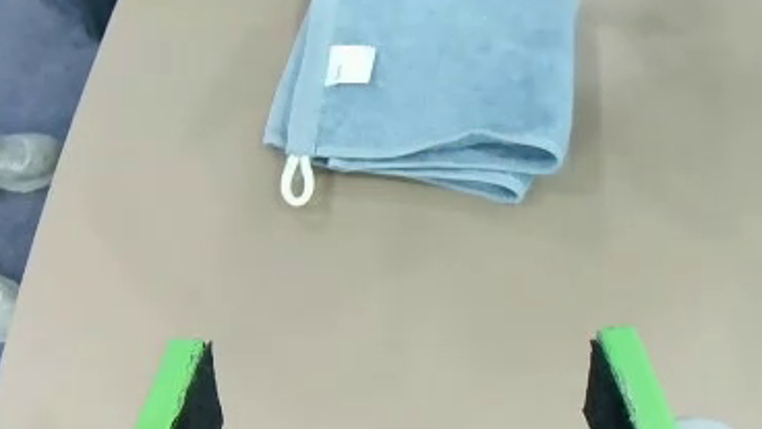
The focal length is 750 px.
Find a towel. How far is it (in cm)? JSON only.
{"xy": [425, 73], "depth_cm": 51.2}
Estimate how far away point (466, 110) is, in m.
0.500
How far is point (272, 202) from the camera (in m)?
0.471
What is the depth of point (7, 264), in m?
1.353
